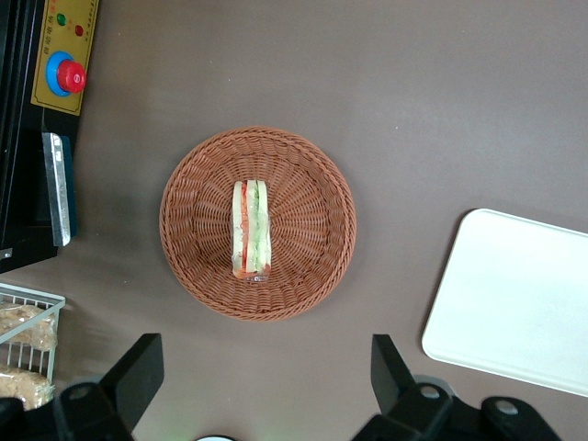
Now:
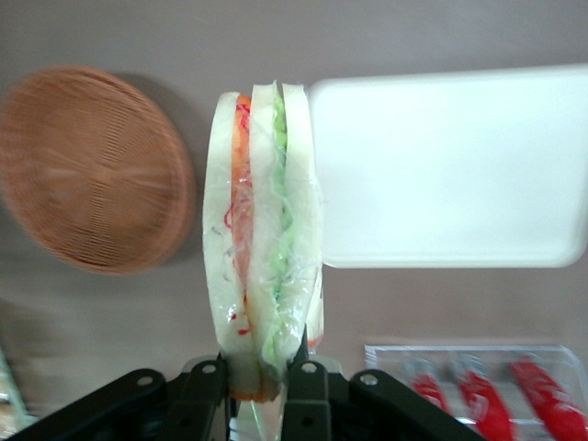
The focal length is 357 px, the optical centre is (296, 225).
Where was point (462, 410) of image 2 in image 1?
out of view
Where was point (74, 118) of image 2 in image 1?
[252, 168]
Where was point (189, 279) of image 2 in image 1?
[290, 339]
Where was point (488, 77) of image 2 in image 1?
out of view
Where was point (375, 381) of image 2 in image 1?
on the gripper
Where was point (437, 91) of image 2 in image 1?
[562, 242]
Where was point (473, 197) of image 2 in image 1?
[565, 333]
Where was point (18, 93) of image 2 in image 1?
[226, 137]
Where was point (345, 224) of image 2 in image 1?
[453, 327]
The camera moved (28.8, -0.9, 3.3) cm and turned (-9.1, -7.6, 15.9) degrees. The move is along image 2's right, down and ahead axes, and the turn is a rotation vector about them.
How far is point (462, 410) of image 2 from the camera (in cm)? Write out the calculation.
Same point in image 1: out of view, so can't triangulate
Estimated depth ≈ 57.8 cm
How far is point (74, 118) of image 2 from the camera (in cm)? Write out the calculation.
Same point in image 1: (252, 168)
Lens distortion: small
Without the rotation = (252, 168) rotated by (9.1, 7.6, -15.9) degrees = (276, 118)
Parallax in x = 276 - 74 = 202 px
Pixels from centre = 276 - 296 = -20 px
Depth = (focal length × move right - pixels from centre × move ahead) / parallax = (357 × 28.8 - (-20) × 3.3) / 202 = (10281.6 - (-66)) / 202 = 10347.6 / 202 = 51.2 cm
